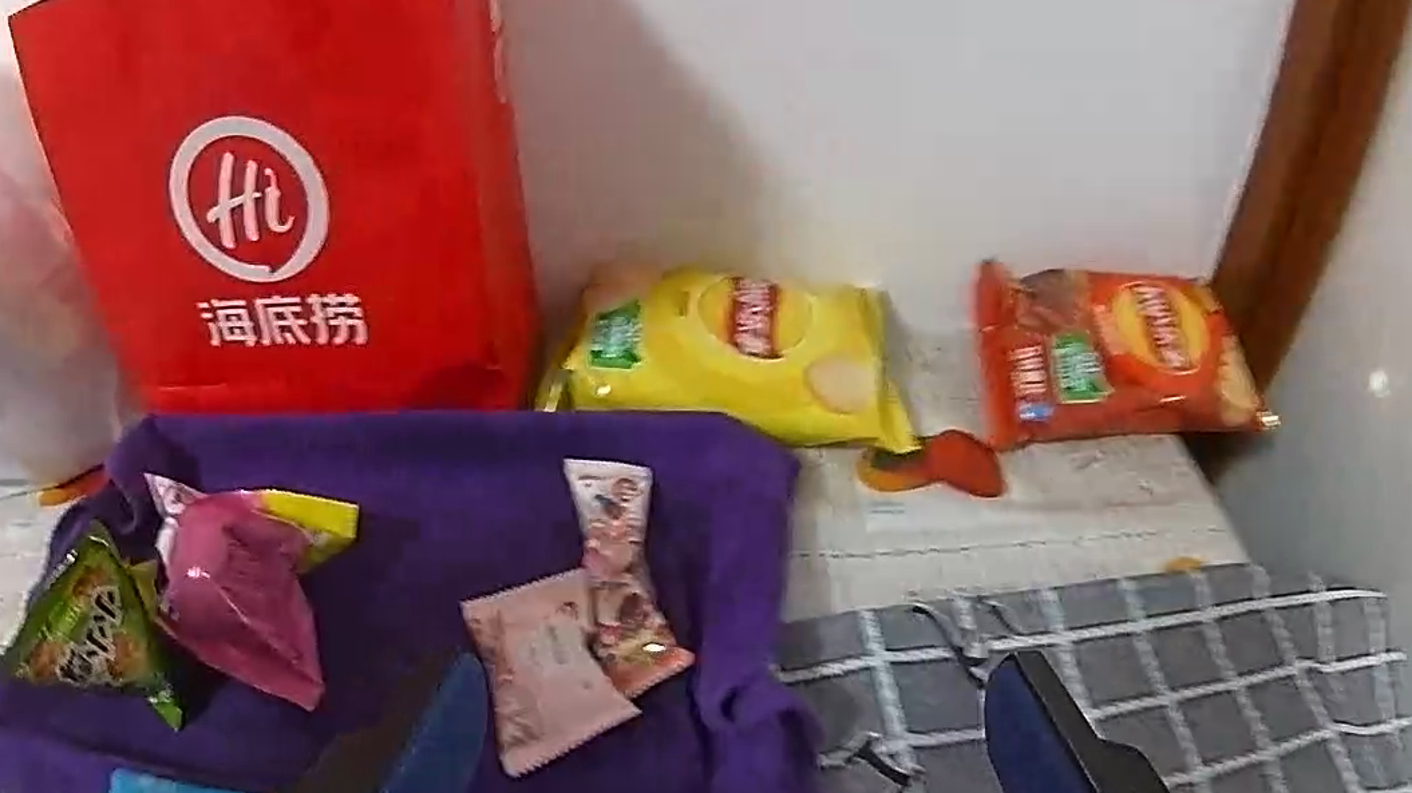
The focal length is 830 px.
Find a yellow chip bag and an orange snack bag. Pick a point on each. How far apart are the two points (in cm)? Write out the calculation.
Yellow chip bag: pixel (783, 359), depth ~ 42.3 cm
Orange snack bag: pixel (1080, 352), depth ~ 43.9 cm
Offset across the image ~ 17.1 cm
Depth offset = 43.9 - 42.3 = 1.6 cm
Distance = sqrt(offset across the image**2 + depth offset**2) = sqrt(17.1**2 + 1.6**2) = 17.2 cm
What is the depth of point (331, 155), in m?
0.297
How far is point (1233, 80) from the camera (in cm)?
41.0
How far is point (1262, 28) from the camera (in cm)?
38.4
